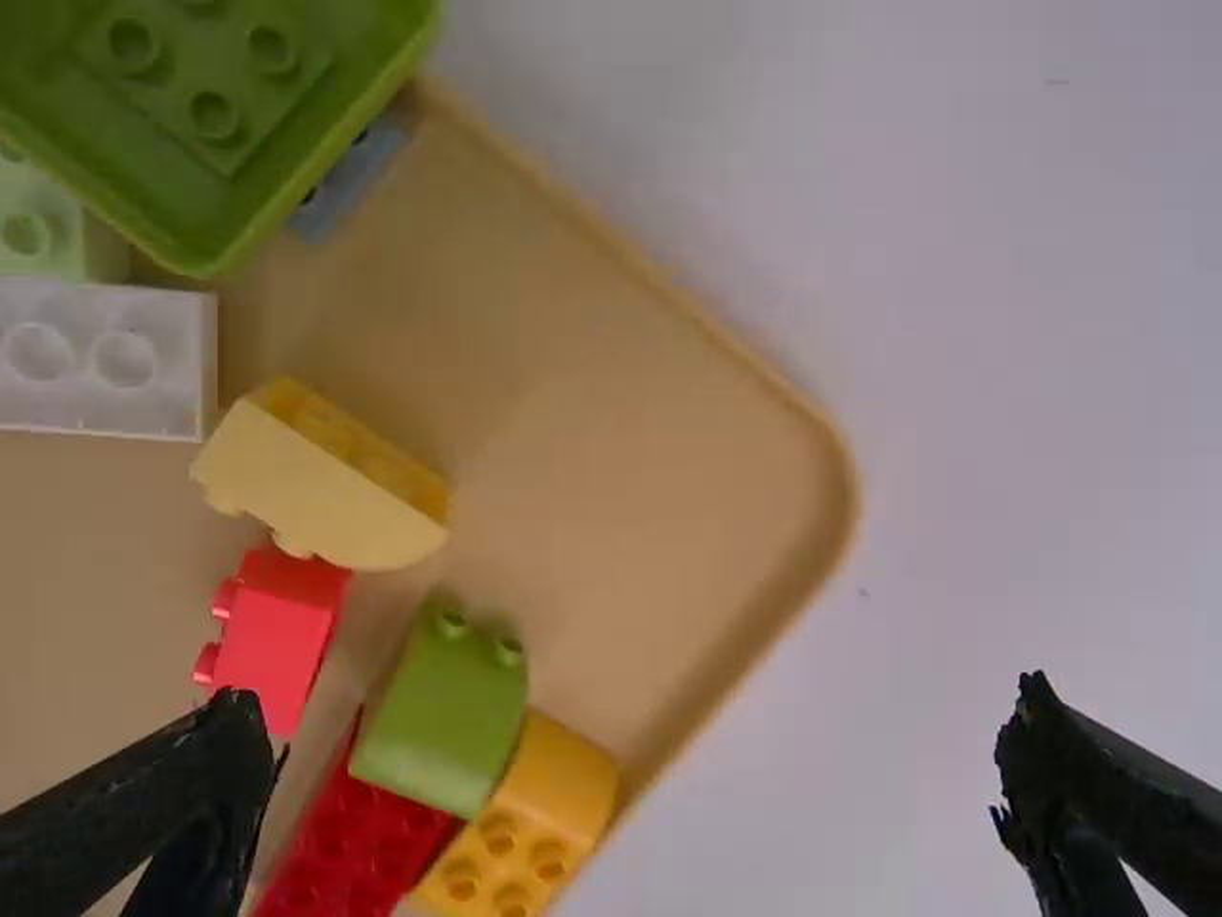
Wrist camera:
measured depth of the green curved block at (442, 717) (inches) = 7.0
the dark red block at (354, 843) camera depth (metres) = 0.187
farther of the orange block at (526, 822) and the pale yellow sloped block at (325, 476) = orange block
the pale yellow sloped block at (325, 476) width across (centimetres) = 3.3
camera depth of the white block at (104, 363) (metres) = 0.157
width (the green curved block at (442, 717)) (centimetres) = 3.4
